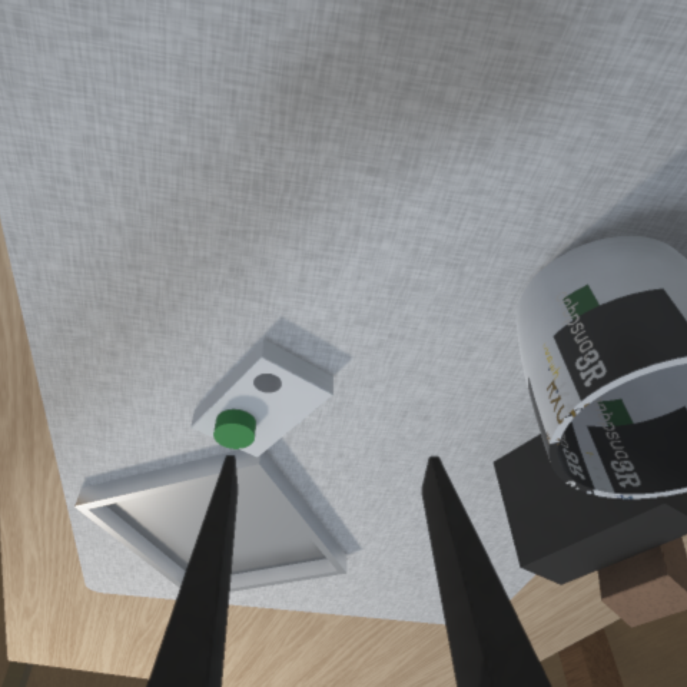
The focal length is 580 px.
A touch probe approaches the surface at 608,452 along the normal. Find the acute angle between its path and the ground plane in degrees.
2 degrees
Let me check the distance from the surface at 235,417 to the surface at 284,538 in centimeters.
18.1 centimetres
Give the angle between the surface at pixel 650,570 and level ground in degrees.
68 degrees
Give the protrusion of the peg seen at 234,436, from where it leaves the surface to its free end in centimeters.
1.1 centimetres
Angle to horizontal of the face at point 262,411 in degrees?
1 degree
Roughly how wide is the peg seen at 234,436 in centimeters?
2.5 centimetres
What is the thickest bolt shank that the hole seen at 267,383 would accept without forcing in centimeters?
1.7 centimetres
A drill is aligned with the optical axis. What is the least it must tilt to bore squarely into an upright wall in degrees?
46 degrees
